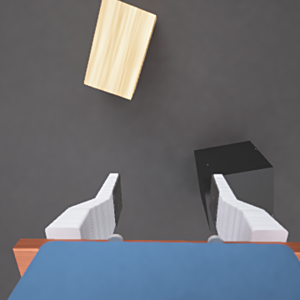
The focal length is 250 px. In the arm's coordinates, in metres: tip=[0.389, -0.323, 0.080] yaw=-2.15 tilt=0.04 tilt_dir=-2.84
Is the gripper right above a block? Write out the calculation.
Block: at (238, 175)
Going straight down, the gripper lands at: (164, 156)
Error right in the picture ≈ 0.041 m
Error up in the picture ≈ 0.007 m (as if seen from straight overhead; perspective puts the point's pixel below the landing spot)
Picture right, in the arm's axes = (cos(yaw), sin(yaw)) = (cos(-2.15), sin(-2.15)) = (-0.547, -0.837)
Picture up, in the arm's axes = (-sin(yaw), cos(yaw)) = (0.837, -0.547)
Move = error right · picture right + error up · picture up = 0.041 · (-0.547, -0.837) + 0.007 · (0.837, -0.547) = (-0.017, -0.038) m
New position = tip + move = (0.389, -0.323) + (-0.017, -0.038) = (0.372, -0.361) m
Length of the move = √((-0.017)² + (-0.038)²) = 0.042 m
Lined up (within 0.02 m)? 0.042 ≥ 0.02, so no
